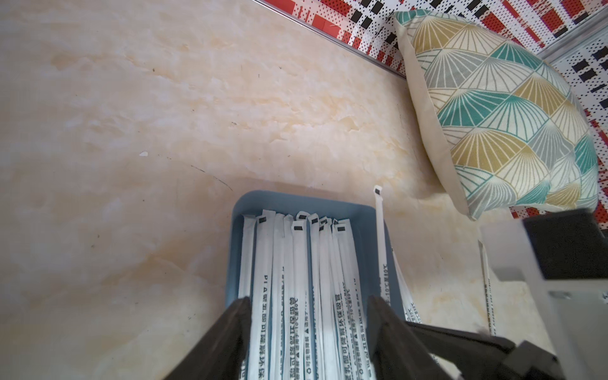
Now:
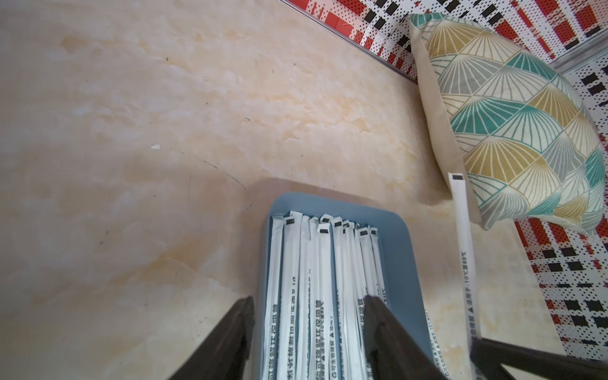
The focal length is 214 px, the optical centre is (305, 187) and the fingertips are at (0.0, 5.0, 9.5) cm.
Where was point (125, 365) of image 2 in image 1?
[118, 360]
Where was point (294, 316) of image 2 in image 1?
[266, 314]
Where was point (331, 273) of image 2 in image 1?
[306, 269]
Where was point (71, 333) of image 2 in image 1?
[66, 331]
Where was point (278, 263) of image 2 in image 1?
[250, 262]
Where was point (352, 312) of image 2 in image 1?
[329, 308]
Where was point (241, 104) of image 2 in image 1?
[227, 109]
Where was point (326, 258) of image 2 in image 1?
[300, 255]
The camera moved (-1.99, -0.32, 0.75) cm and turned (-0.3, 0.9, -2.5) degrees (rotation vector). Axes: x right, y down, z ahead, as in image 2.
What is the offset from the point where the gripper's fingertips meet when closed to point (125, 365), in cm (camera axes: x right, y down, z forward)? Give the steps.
Same point in image 1: (118, 360)
Lens distortion: small
With the camera's turn undone = (118, 360) rotated by (0.3, -0.9, 2.5) degrees = (105, 352)
Disparity in x = 105 - 125 = -20 px
Pixels from centre = 105 - 305 = -200 px
Depth = (focal length * move right - pixels from centre * move ahead) / disparity = (214 * (-1.99) - (-200) * 0.75) / (-20) = (-425.86 - (-150)) / (-20) = -275.86 / (-20) = 13.8 cm
Right of the camera: about -11.7 cm
Down from the camera: about 10.8 cm
From the fingertips = (right, down, depth) - fingertips = (-11.7, 10.8, 13.8) - (0.0, 5.0, 9.5) = (-11.7, 5.8, 4.3) cm
Would the fingertips close on that exact spot? no
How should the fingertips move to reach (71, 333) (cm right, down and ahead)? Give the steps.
Same point in image 1: (66, 331)
Lens distortion: small
With the camera's turn undone = (66, 331) rotated by (0.3, -0.9, 2.5) degrees = (53, 321)
Disparity in x = 53 - 71 = -18 px
Pixels from centre = 53 - 305 = -252 px
Depth = (focal length * move right - pixels from centre * move ahead) / disparity = (214 * (-1.99) - (-252) * 0.75) / (-18) = (-425.86 - (-189)) / (-18) = -236.86 / (-18) = 13.2 cm
Right of the camera: about -14.5 cm
Down from the camera: about 8.5 cm
From the fingertips = (right, down, depth) - fingertips = (-14.5, 8.5, 13.2) - (0.0, 5.0, 9.5) = (-14.5, 3.5, 3.7) cm
Would the fingertips close on that exact spot? no
